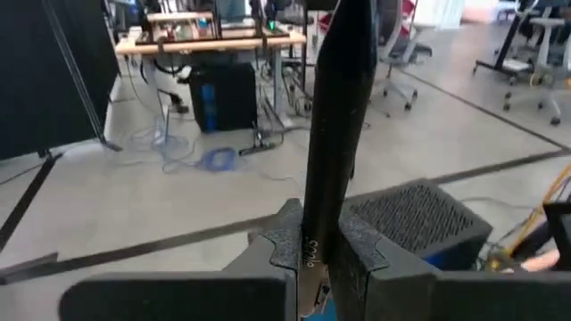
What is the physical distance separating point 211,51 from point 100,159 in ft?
3.65

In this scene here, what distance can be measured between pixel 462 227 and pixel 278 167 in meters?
1.33

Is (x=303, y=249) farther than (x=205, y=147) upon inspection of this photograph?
No

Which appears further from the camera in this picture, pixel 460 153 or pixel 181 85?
pixel 181 85

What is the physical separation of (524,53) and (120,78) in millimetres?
4649

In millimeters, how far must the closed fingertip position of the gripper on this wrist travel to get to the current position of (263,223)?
1473

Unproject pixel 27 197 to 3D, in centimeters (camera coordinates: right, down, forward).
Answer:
(-156.1, 20.4, 171.0)

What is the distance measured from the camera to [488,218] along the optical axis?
1566mm

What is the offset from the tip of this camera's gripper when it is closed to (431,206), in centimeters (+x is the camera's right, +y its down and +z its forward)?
(39.7, 10.3, 70.6)

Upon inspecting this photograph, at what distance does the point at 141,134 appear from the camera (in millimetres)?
2368

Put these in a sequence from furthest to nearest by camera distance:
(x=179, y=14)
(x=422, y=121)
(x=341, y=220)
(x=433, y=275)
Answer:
(x=422, y=121) → (x=179, y=14) → (x=341, y=220) → (x=433, y=275)

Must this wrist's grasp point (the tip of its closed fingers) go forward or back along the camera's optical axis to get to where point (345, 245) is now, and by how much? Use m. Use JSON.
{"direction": "back", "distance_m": 0.031}

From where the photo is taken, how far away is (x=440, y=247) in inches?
27.40

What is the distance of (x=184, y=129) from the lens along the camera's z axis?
2421 mm

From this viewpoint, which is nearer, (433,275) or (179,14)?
(433,275)

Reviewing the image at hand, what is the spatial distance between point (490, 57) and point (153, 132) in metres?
4.37

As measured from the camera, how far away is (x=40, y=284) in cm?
124.2

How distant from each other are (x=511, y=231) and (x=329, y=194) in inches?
70.67

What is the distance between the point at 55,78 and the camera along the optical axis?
6.380 ft

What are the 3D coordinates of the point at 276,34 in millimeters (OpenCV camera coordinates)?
(-83, -917, 2043)

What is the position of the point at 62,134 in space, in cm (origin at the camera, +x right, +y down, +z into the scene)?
(-166.7, -21.6, 211.6)

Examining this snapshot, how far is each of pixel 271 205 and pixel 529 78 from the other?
3335 millimetres

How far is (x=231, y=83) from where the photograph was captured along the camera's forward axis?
212.6 cm

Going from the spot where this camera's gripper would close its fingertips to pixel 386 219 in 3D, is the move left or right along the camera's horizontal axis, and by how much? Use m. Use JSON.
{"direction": "right", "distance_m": 0.254}

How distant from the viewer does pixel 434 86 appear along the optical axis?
329.2 cm

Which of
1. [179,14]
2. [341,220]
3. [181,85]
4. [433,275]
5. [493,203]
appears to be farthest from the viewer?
[181,85]

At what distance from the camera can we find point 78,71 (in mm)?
2036
